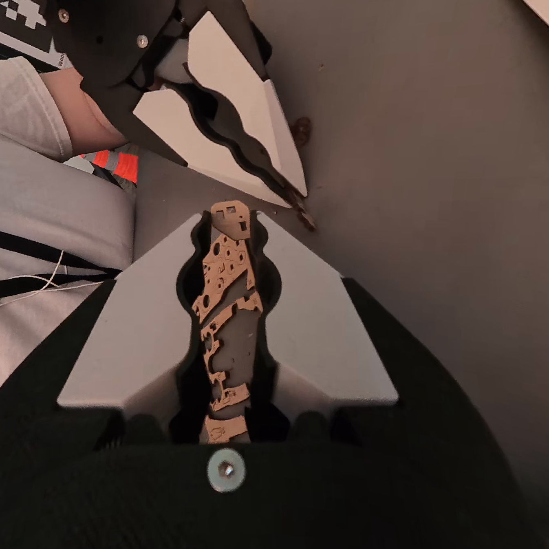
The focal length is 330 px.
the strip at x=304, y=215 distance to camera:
7.2 in.
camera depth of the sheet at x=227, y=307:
9.2 in.
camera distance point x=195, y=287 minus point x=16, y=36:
-20.3 in.
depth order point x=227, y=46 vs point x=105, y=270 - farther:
Point x=105, y=270.
